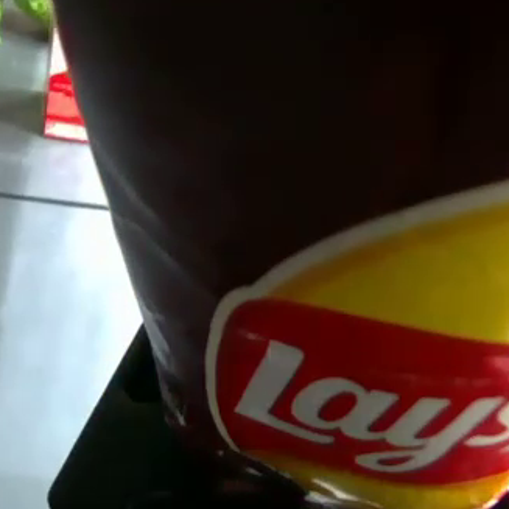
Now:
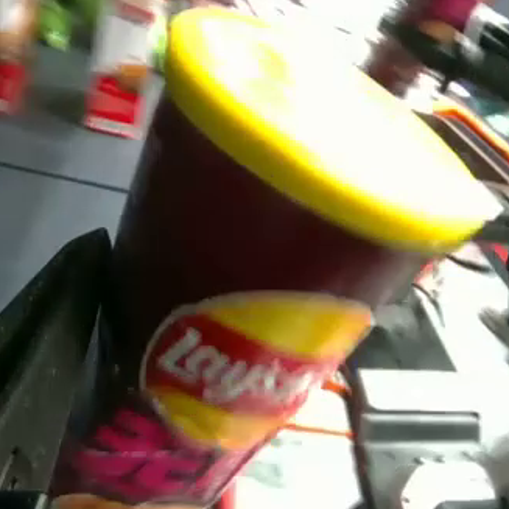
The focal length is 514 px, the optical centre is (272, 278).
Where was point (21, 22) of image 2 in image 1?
out of view
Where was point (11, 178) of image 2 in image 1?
out of view
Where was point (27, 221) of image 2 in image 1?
out of view
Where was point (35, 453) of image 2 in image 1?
on the gripper
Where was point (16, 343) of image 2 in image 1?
on the gripper
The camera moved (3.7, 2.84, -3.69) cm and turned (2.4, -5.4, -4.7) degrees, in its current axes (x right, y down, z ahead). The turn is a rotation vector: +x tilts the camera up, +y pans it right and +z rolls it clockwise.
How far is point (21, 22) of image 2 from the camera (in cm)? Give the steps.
Match in image 1: out of view, so can't triangulate
Depth ≈ 45.7 cm
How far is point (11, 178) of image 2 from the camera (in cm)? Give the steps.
Match in image 1: out of view, so can't triangulate
Depth ≈ 39.8 cm
